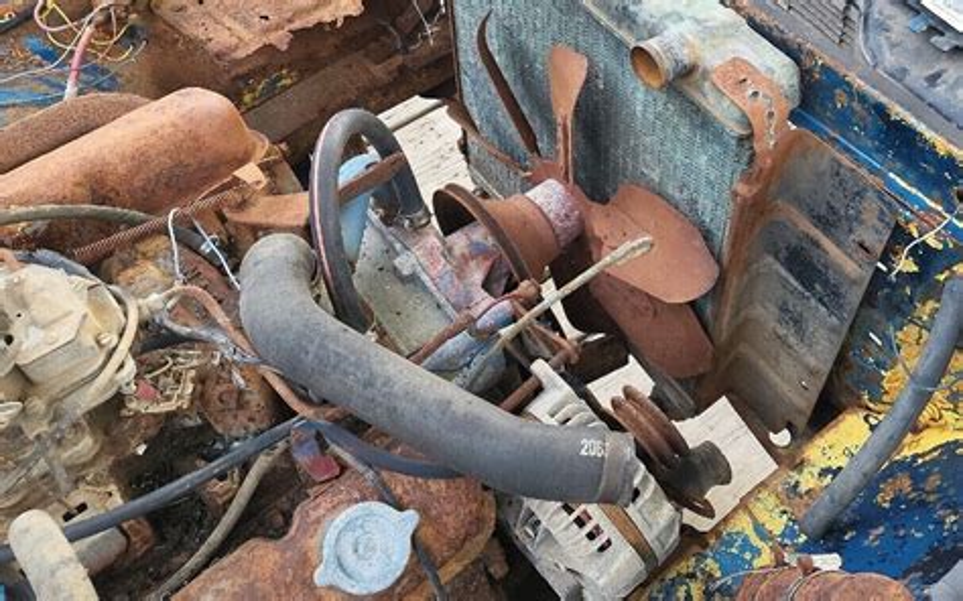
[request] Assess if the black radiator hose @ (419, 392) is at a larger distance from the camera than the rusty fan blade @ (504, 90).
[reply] No
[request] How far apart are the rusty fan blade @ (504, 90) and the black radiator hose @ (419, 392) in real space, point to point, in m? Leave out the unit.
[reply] 0.49
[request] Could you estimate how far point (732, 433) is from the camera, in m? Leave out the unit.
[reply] 1.87
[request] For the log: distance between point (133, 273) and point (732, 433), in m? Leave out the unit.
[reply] 0.88
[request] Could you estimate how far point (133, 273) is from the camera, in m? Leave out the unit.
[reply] 1.24
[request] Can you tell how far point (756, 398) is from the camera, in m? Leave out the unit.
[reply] 1.43
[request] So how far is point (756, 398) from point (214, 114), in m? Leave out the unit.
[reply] 0.56
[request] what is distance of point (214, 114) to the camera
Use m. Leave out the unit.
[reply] 1.29
